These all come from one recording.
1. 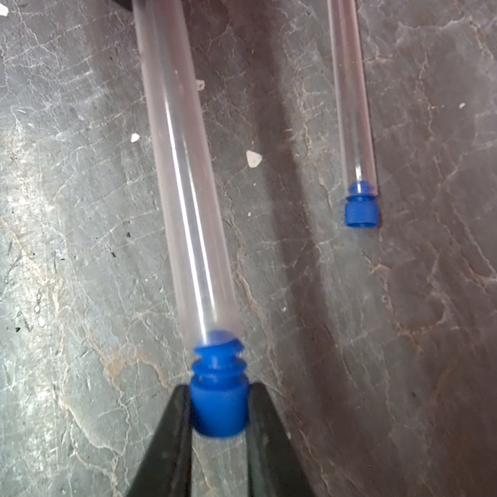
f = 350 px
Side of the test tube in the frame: right.
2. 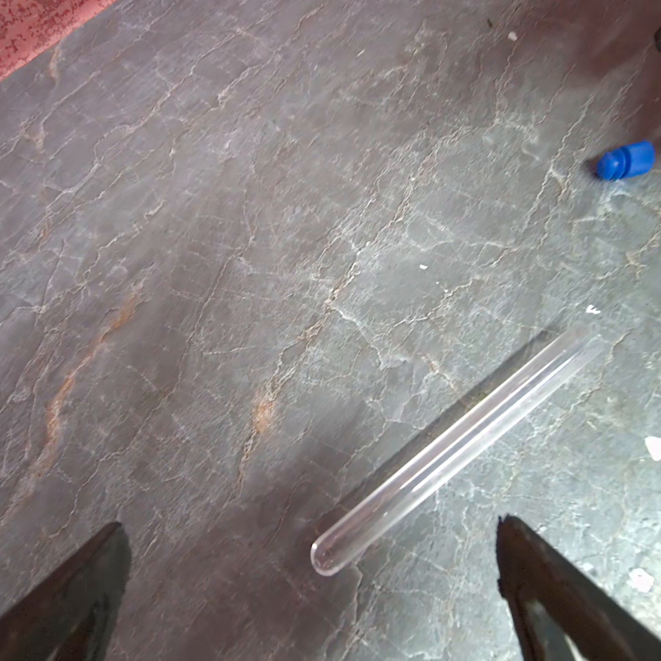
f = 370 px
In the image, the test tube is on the right.
